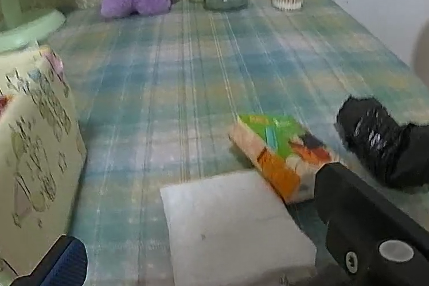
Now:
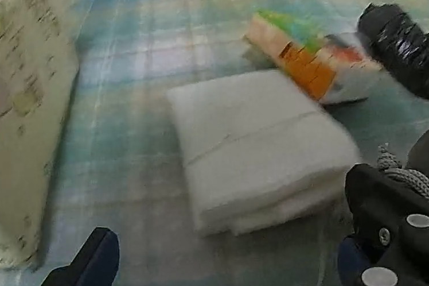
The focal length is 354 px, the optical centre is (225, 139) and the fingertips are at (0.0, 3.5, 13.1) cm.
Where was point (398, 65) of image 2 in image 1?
[369, 157]
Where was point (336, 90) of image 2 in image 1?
[302, 190]
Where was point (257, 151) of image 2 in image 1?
[227, 248]
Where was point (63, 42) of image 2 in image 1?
[72, 138]
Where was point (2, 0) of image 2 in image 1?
[22, 118]
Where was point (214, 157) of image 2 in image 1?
[194, 249]
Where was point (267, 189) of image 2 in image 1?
[233, 280]
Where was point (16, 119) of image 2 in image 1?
[35, 215]
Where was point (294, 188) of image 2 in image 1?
[254, 280]
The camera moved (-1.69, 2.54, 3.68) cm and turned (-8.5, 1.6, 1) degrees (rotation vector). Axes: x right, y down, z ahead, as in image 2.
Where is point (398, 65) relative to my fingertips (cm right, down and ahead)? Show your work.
In image 1: (369, 157)
Lens distortion: too large to triangulate
Estimated depth ≈ 21.7 cm
Right of the camera ≈ 11.8 cm
Down from the camera ≈ -5.0 cm
Offset = (right, down, depth) - fingertips = (11.8, -5.0, 21.7) - (0.0, 3.5, 13.1) = (11.8, -8.5, 8.6) cm
Between the fingers? no
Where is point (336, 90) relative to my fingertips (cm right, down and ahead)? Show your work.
In image 1: (302, 190)
Lens distortion: too large to triangulate
Estimated depth ≈ 17.9 cm
Right of the camera ≈ 5.9 cm
Down from the camera ≈ -2.6 cm
Offset = (right, down, depth) - fingertips = (5.9, -2.6, 17.9) - (0.0, 3.5, 13.1) = (5.9, -6.1, 4.8) cm
Between the fingers? no
